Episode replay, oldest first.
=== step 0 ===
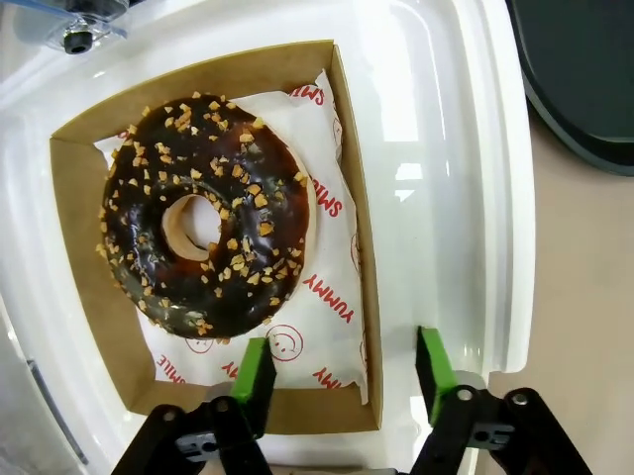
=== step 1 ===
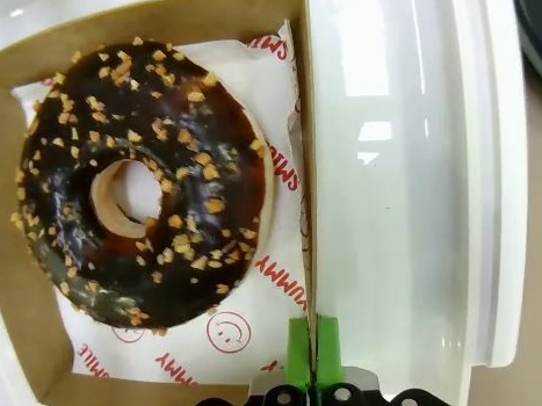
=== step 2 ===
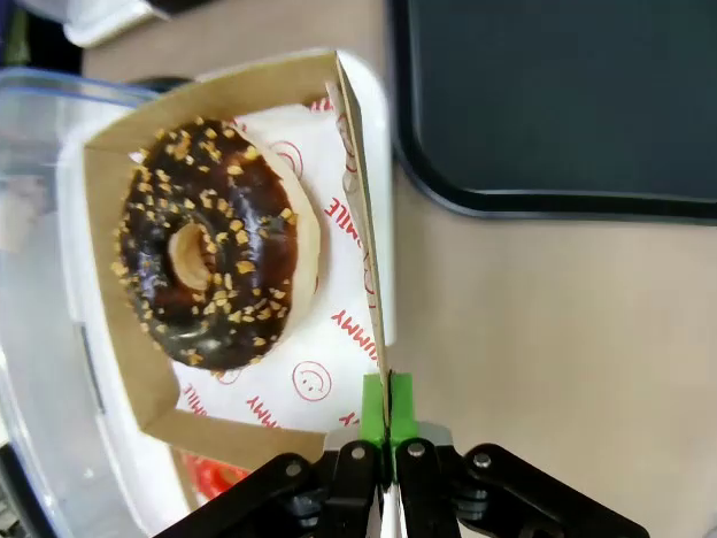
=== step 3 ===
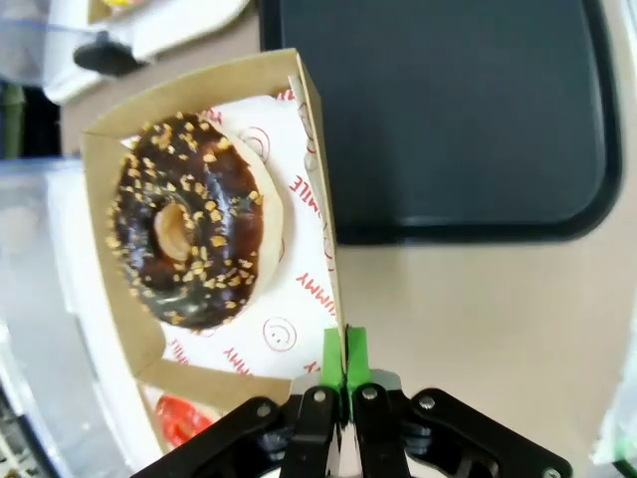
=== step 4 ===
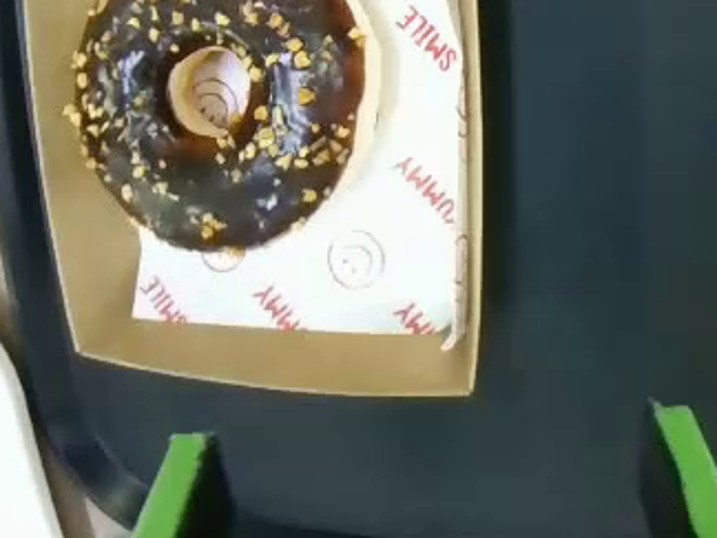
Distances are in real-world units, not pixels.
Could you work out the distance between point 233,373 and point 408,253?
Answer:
65 millimetres
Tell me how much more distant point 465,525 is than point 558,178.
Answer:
44 millimetres
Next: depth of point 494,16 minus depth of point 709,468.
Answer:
98 millimetres
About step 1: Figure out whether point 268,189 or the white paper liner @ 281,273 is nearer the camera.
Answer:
point 268,189
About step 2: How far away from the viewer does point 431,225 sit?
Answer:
254 millimetres
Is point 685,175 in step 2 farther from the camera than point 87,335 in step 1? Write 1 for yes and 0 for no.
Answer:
1
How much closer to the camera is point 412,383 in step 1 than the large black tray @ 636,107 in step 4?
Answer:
55 millimetres
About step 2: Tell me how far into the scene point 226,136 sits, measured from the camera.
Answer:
124 millimetres
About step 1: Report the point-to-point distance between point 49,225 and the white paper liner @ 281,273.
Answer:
82 millimetres
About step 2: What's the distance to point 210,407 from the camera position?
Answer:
180 millimetres
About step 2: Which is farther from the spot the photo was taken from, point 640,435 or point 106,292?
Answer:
point 640,435
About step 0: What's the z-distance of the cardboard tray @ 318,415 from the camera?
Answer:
144 millimetres
